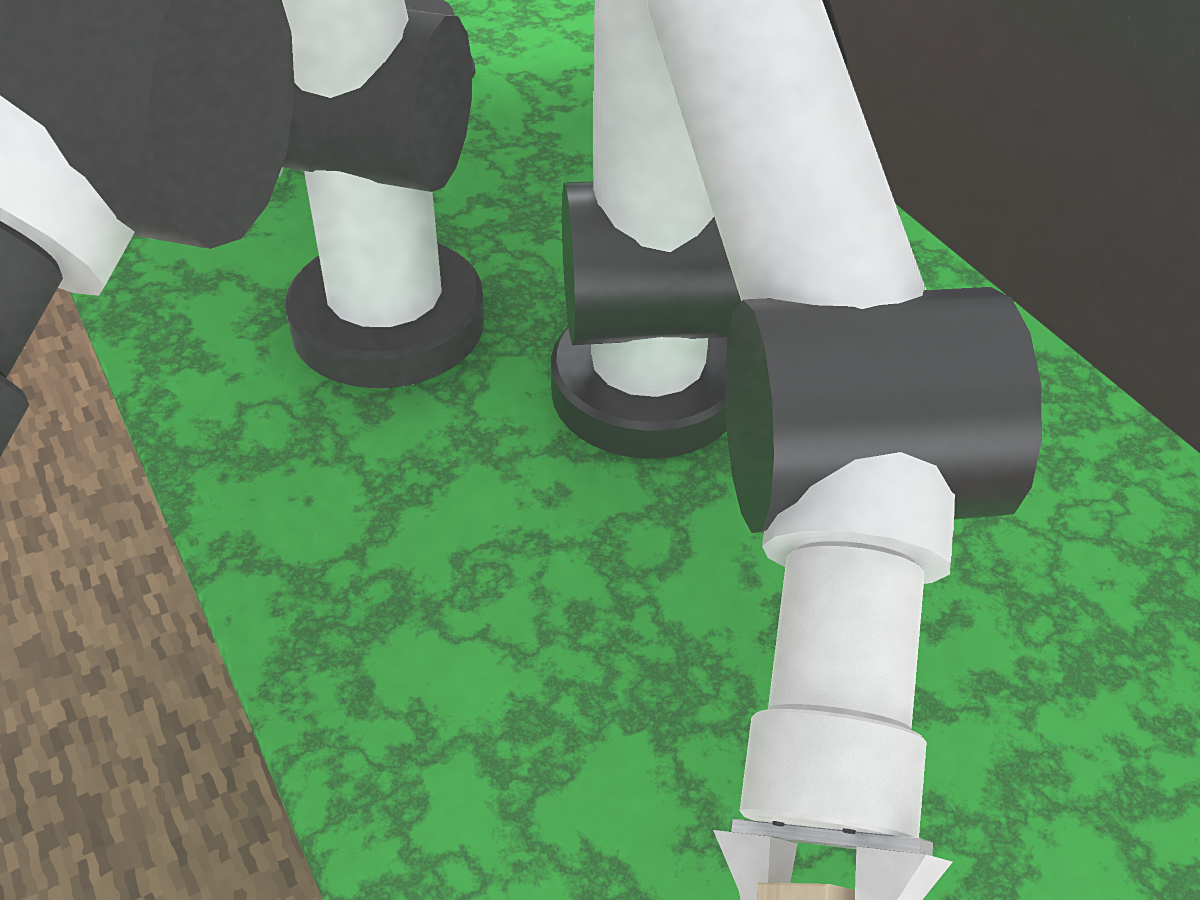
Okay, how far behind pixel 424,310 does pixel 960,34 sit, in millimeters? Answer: 392 millimeters.
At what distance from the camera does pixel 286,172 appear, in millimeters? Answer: 1088 millimeters.
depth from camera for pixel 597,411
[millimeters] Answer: 838 millimeters.
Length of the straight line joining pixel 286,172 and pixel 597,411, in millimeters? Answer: 426 millimeters.
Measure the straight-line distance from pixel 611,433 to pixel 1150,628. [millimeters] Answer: 357 millimeters.
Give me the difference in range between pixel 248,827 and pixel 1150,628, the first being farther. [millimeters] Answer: 864 millimeters.
